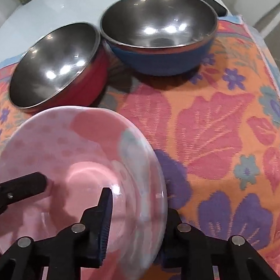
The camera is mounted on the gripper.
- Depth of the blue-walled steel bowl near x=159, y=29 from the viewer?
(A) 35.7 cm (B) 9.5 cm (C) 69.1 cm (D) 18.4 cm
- D
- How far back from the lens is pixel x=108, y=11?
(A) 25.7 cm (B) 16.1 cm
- B
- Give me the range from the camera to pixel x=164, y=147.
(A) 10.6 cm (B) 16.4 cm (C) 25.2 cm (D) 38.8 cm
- B
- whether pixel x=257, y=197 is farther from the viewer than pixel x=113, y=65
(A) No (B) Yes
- A
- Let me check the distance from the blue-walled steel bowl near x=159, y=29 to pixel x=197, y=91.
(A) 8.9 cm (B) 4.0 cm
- A
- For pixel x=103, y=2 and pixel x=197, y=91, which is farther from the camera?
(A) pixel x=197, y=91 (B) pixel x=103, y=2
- B
